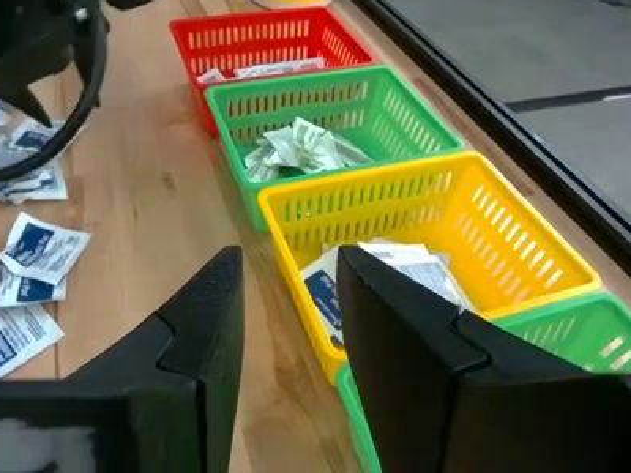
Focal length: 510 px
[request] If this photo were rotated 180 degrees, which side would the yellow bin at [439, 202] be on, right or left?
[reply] left
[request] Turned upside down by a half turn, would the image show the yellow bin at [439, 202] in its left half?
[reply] yes
